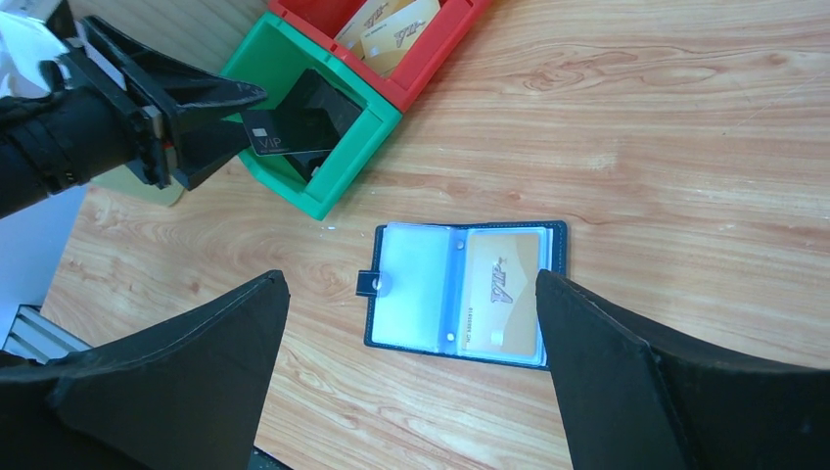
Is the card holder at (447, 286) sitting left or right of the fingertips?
I'd say right.
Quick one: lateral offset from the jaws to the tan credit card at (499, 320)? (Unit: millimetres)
68 mm right, roughly.
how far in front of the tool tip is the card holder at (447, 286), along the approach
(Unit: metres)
Estimated 0.092 m.
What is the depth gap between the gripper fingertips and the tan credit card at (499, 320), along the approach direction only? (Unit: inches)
Looks like 2.4 in.
